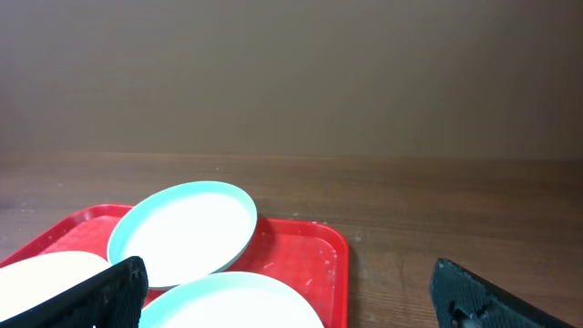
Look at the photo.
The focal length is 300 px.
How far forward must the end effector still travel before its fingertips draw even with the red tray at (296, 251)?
21.6 centimeters.
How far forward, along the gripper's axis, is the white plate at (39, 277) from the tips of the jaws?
Around 17.6 centimeters forward.
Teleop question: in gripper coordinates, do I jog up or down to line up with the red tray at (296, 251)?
Move down.
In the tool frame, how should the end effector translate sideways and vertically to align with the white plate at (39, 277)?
Shift 28.6 centimeters left and 18.7 centimeters down.
